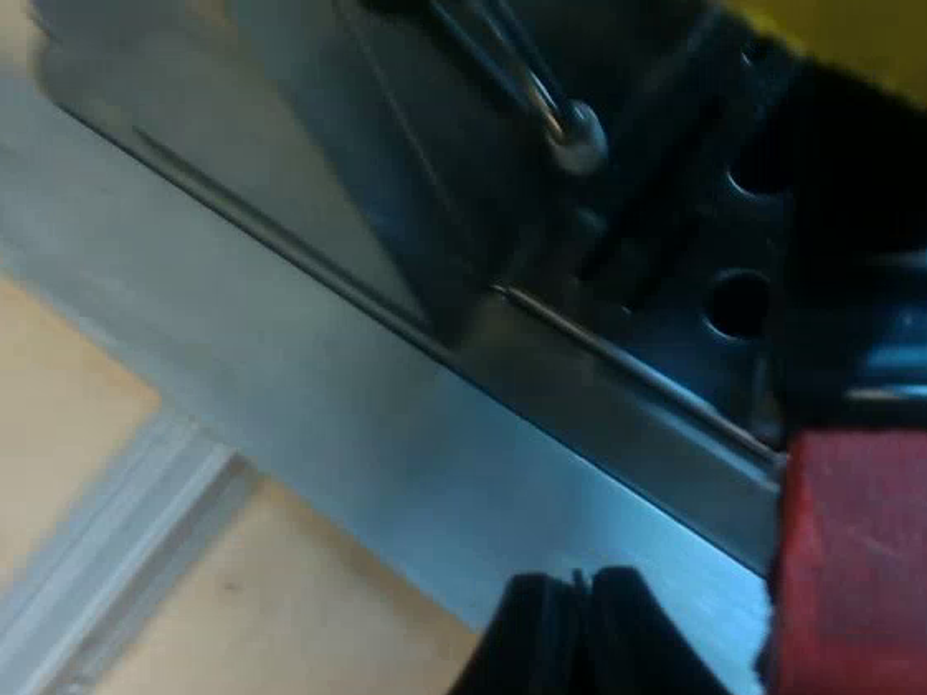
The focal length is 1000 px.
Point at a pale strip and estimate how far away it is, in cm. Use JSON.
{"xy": [99, 560], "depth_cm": 28.6}
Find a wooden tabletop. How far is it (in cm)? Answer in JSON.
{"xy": [283, 662], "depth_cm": 29.7}
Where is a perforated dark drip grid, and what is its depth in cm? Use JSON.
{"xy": [736, 306], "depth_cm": 25.0}
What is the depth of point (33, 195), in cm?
30.5
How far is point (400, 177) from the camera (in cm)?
21.2
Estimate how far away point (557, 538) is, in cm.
24.5
